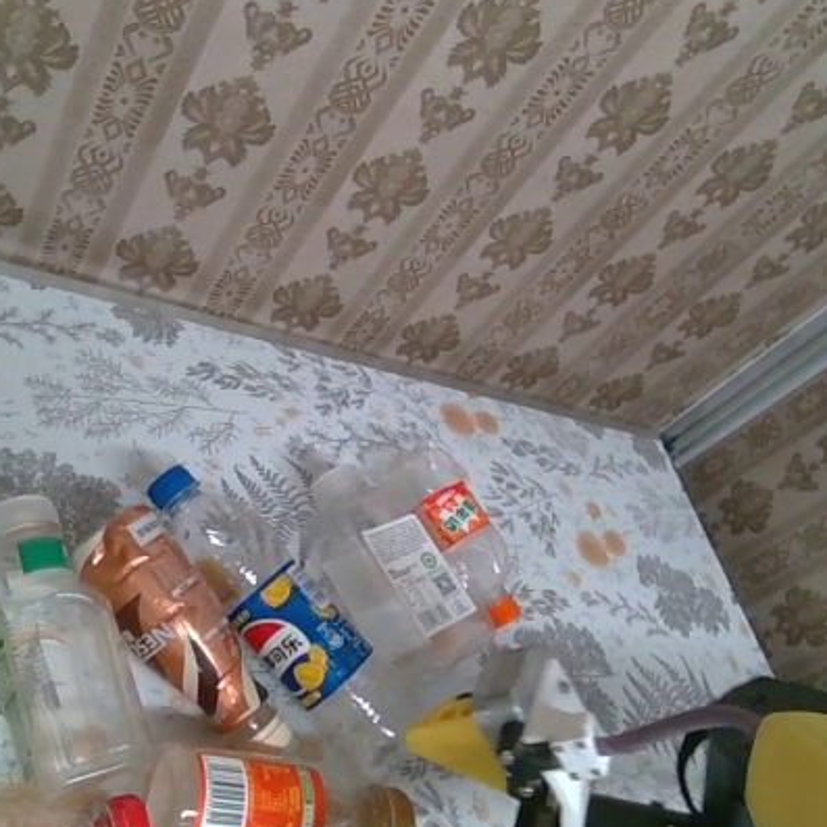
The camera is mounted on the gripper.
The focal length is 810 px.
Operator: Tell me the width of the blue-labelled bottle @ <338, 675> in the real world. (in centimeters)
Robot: About 5cm
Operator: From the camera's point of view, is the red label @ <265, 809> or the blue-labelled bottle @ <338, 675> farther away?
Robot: The blue-labelled bottle
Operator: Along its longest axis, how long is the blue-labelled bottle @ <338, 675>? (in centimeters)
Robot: About 24cm
